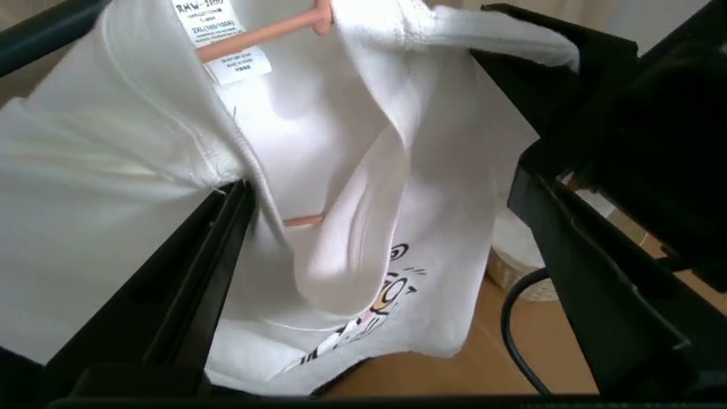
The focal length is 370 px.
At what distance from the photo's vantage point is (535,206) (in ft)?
0.511

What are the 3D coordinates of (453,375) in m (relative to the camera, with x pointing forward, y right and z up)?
(1.165, 0.296, -0.542)

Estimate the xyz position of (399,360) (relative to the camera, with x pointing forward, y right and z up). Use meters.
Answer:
(1.206, 0.126, -0.511)

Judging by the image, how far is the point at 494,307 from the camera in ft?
3.979

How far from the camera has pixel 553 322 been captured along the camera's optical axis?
1189 millimetres

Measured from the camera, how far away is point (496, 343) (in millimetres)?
1171

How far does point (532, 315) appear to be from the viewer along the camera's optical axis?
120.9 centimetres

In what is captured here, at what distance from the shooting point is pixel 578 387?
1.052 m

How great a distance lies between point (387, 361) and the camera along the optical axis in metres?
1.207

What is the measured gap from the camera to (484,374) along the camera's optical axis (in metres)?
1.148

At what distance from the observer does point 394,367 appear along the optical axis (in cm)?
120.7
